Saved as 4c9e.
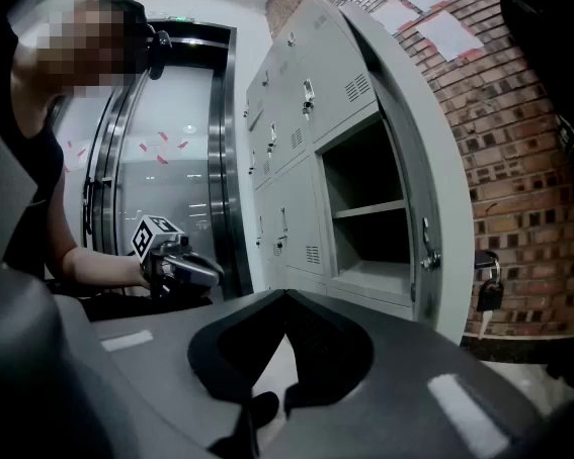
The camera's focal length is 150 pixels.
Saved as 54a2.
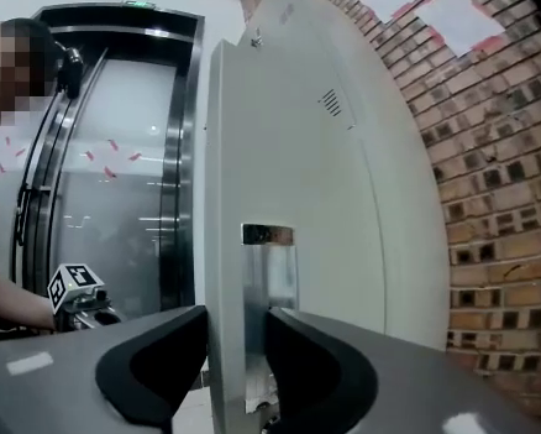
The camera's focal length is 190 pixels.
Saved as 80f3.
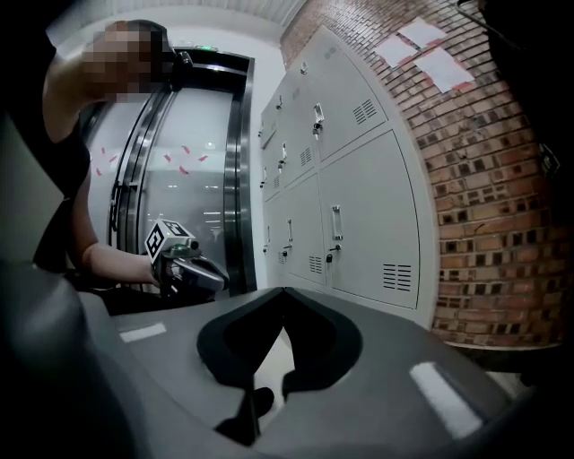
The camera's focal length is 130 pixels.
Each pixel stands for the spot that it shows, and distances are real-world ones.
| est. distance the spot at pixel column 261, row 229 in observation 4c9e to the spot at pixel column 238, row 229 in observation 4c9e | 0.140 m |
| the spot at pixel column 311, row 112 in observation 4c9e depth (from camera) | 0.452 m |
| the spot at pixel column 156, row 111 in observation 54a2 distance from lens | 1.102 m |
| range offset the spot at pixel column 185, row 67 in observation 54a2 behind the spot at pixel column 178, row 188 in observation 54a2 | 0.202 m |
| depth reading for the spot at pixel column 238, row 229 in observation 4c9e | 0.909 m |
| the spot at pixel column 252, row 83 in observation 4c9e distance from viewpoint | 0.808 m |
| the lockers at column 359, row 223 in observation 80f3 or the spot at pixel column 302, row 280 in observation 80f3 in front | the lockers at column 359, row 223 in observation 80f3 |
